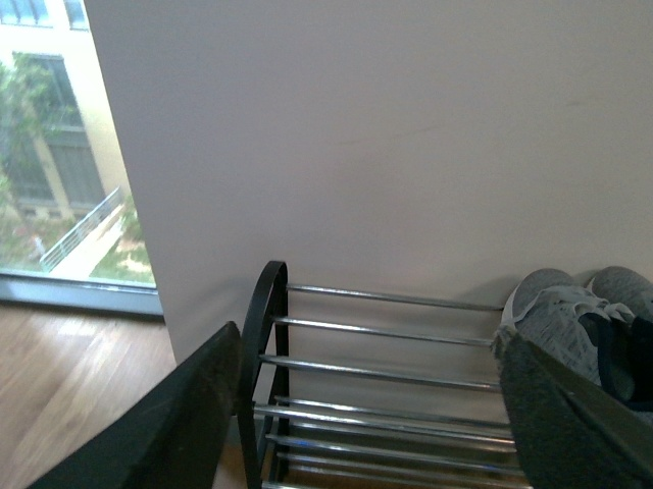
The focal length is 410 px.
1. In this picture, how far from the camera is the spot at pixel <176, 171>?
approx. 47.4 cm
2. In this picture, how far from the camera is the spot at pixel <502, 239>?
approx. 48.0 cm
3. In this picture, how far from the camera is the spot at pixel <285, 176>?
approx. 46.2 cm
4. In this picture, how far from the camera is the spot at pixel <615, 282>?
approx. 45.9 cm
5. In this picture, how far from the camera is the spot at pixel <552, 335>?
approx. 39.0 cm
6. In this picture, how far from the camera is the spot at pixel <200, 136>?
approx. 44.8 cm
